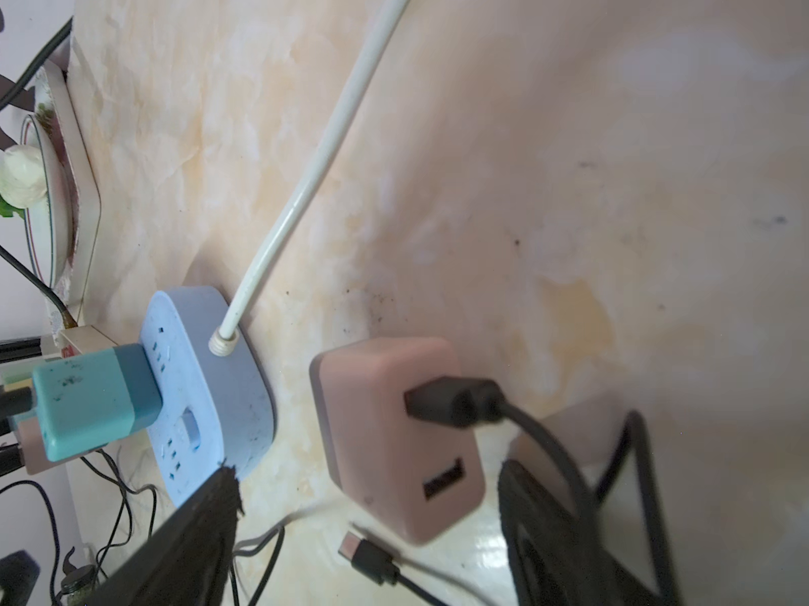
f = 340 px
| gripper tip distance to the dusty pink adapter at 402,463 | 2.5 centimeters |
